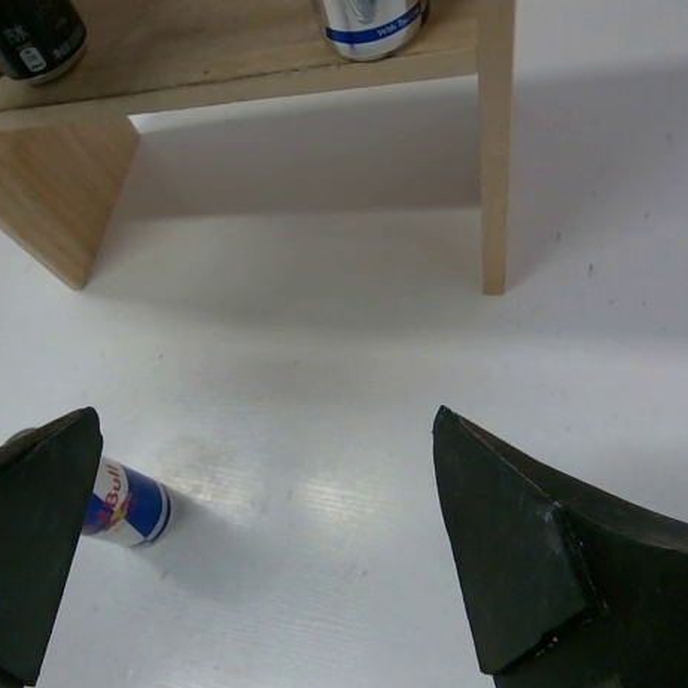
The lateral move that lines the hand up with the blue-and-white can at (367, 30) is 4.0cm right.
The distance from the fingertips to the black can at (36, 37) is 28.8cm.
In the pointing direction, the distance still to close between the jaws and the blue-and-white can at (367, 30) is 19.2cm.
